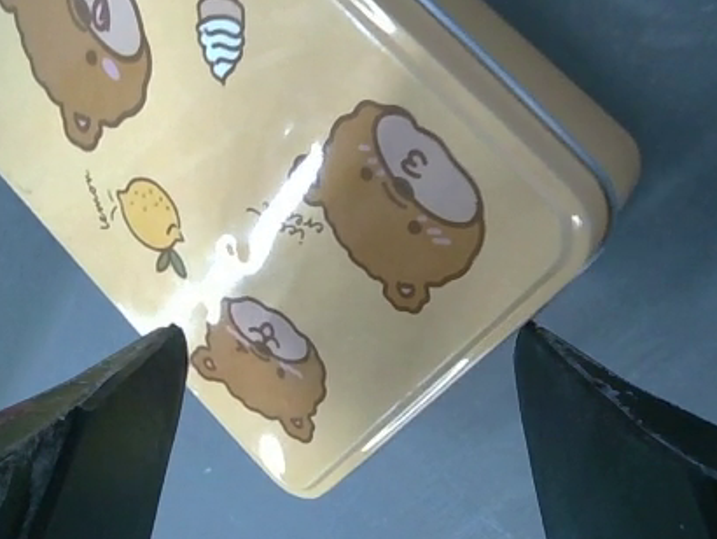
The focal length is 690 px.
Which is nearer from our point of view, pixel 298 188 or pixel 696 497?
pixel 696 497

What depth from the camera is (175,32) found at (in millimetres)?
148

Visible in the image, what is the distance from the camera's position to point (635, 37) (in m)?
0.155

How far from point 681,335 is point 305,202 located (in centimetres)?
10.1

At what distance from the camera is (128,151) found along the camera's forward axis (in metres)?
0.168

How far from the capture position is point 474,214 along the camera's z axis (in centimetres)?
12.6

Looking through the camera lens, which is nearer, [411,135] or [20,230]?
[411,135]

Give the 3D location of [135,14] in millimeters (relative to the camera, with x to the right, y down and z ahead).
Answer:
(-50, -57, 152)

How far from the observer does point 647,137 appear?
0.526 feet

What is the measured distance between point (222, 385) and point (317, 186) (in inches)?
2.53

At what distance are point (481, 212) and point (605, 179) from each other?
0.024 meters

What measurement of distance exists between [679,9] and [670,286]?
0.065m

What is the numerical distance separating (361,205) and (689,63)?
0.270ft

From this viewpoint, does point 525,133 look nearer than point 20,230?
Yes

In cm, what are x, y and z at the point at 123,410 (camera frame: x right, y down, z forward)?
(-3.7, 2.2, 11.0)

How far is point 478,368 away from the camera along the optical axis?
7.99 inches

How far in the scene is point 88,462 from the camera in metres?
0.097

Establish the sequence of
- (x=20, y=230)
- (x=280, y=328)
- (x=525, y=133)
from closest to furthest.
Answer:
(x=525, y=133) < (x=280, y=328) < (x=20, y=230)

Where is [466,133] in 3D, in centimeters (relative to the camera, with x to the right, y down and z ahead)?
(1.9, -2.4, 12.3)

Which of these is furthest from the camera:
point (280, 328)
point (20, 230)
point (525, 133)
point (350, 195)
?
point (20, 230)

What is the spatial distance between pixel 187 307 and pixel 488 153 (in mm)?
91

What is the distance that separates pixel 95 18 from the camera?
0.520 feet

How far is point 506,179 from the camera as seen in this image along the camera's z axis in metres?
0.121
